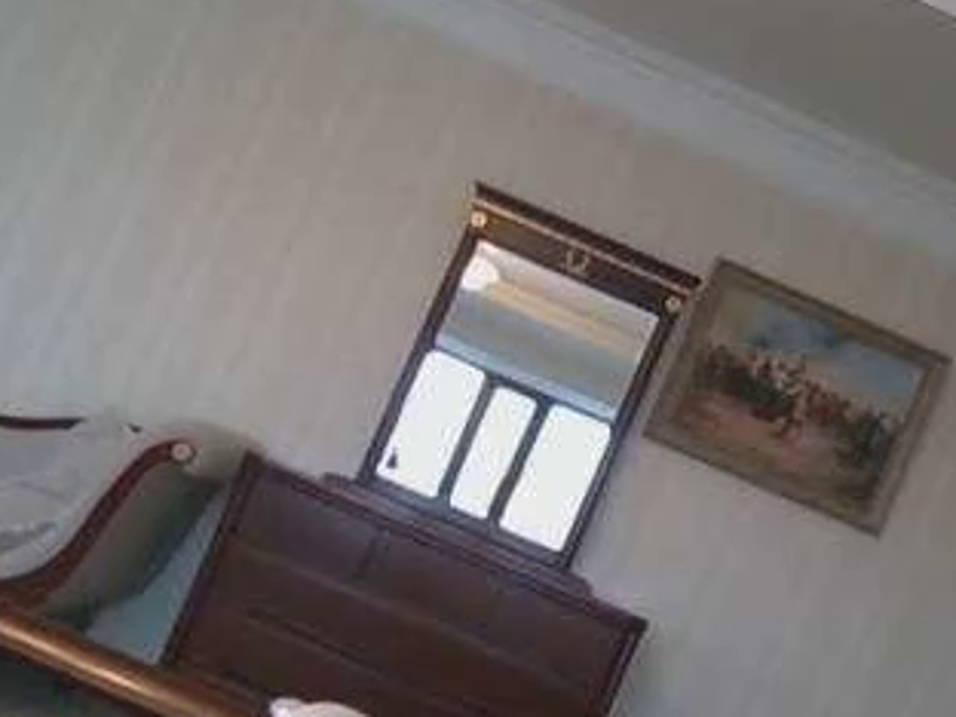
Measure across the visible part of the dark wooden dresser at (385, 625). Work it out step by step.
Actual size: about 113.3 cm
Edges: (209, 553), (602, 715)
Size in pixels = sqrt((602 - 209)^2 + (715 - 553)^2) = 425 px
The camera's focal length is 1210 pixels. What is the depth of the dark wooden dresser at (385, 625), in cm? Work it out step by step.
Depth = focal length * actual size / size in pixels = 1210 * 113.3 / 425 = 322.6 cm
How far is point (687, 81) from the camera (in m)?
3.738
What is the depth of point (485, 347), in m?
3.714
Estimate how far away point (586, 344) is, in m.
3.733
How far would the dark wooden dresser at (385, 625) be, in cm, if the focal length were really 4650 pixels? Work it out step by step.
Depth = focal length * actual size / size in pixels = 4650 * 113.3 / 425 = 1239.6 cm
